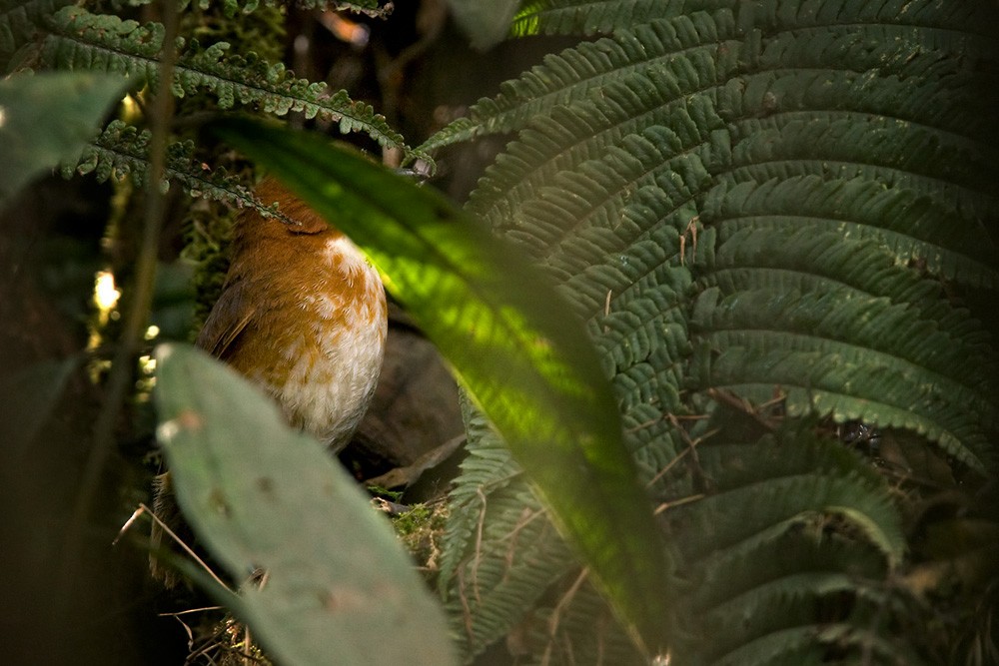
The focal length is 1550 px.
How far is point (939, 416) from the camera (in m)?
0.543
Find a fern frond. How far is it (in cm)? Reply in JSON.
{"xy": [207, 73], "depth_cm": 65.4}
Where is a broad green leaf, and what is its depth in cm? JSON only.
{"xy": [497, 352], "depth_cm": 46.0}
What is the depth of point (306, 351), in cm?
82.1
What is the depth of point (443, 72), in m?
0.943
